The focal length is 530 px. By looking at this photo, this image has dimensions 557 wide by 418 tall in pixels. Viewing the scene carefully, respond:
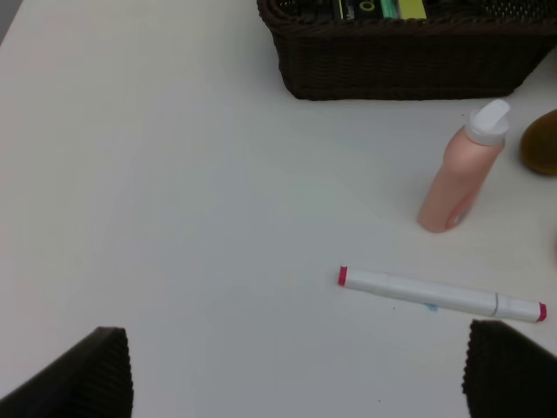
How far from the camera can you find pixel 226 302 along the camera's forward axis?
1.358 ft

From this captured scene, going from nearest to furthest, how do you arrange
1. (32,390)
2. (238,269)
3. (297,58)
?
1. (32,390)
2. (238,269)
3. (297,58)

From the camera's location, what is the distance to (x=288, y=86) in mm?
556

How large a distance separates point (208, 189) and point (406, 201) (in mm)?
182

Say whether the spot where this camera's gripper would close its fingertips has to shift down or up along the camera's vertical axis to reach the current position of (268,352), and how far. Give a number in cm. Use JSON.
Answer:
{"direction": "down", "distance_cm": 7.3}

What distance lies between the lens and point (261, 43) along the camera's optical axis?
0.623 meters

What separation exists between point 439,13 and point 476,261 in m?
0.320

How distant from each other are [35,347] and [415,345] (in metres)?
0.279

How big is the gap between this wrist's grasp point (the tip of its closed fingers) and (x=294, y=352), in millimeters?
276

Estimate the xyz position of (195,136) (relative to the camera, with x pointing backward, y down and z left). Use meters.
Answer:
(-0.529, -0.076, 0.088)

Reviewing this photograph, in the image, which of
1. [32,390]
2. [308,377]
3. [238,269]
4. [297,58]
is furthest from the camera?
[297,58]

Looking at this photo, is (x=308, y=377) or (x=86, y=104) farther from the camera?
(x=86, y=104)

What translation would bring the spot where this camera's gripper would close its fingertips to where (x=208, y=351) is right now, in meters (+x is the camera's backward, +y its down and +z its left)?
(-0.265, 0.072, 0.058)

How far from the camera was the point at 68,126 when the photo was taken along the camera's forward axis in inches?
20.99

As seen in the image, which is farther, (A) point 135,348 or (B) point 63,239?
(B) point 63,239

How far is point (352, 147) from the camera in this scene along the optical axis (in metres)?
0.524

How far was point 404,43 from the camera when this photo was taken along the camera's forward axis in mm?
497

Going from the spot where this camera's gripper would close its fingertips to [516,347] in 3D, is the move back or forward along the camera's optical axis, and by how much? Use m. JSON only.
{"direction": "back", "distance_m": 0.021}

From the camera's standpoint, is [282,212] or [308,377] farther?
[282,212]

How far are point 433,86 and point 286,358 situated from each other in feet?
1.066

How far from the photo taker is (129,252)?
17.39 inches

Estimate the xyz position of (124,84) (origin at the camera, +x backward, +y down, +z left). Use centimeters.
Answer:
(-57.6, -13.8, 17.2)

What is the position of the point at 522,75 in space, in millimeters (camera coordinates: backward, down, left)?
(-544, -140, -244)

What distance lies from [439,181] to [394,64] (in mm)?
162

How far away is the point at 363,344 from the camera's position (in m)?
0.396

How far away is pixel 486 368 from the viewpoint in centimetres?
11.1

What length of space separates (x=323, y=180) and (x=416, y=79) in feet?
0.495
